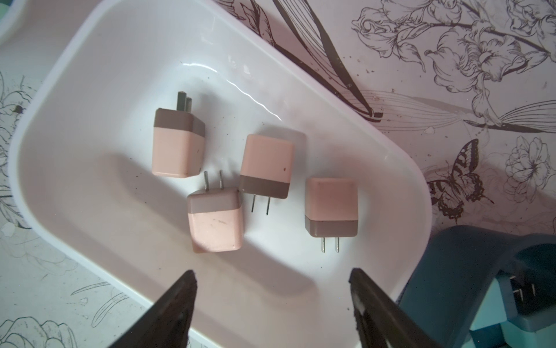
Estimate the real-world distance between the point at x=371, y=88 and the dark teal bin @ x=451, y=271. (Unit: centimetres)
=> 16.0 cm
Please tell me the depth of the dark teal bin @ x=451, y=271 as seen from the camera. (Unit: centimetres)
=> 15.5 cm
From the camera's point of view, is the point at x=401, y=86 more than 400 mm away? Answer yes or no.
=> No
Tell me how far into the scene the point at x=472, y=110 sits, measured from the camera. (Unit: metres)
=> 0.199 m
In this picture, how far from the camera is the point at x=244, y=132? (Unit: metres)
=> 0.183 m
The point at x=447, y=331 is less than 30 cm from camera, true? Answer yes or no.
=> Yes
